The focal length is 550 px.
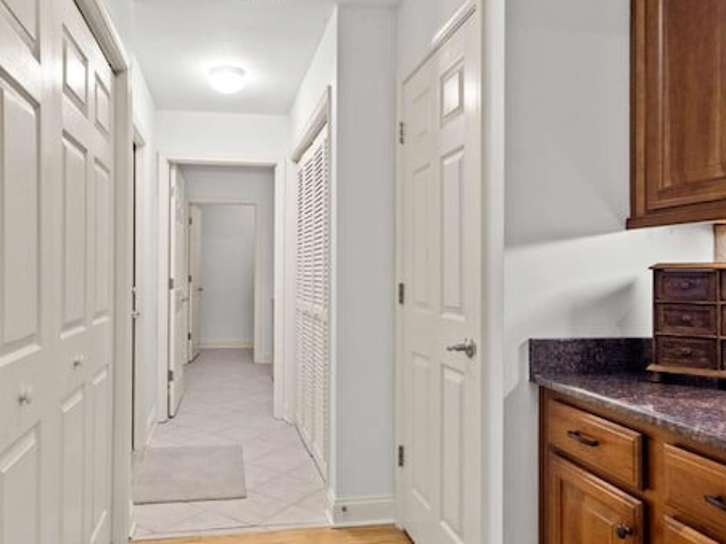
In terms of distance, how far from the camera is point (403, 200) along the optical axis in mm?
2673

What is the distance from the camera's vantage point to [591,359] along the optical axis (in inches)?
71.3

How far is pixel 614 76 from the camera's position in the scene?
6.03ft

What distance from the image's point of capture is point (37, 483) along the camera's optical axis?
1.35 meters

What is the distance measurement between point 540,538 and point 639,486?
495 mm

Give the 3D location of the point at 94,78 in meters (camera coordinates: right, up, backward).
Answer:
(-0.98, 0.71, -1.92)

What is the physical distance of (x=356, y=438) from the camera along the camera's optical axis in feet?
8.88

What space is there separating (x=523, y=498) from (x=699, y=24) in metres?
1.45

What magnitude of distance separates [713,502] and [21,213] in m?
1.62

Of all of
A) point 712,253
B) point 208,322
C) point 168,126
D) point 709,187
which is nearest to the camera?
point 709,187

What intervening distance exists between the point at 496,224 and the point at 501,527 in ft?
3.09

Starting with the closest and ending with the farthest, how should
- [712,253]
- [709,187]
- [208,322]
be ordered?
[709,187] → [712,253] → [208,322]

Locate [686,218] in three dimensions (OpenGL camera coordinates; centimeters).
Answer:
(90, 15, -164)

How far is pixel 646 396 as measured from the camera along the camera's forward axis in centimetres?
150

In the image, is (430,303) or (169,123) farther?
(169,123)

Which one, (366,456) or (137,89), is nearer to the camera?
(366,456)

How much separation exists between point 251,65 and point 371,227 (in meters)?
1.49

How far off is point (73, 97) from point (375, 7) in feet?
5.41

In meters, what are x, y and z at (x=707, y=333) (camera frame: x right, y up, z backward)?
(0.95, -0.17, -1.63)

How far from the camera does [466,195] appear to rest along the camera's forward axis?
2.00 meters

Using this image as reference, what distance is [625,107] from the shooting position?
1.84 metres

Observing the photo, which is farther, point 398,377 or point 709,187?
point 398,377

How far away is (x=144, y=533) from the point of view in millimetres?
2456
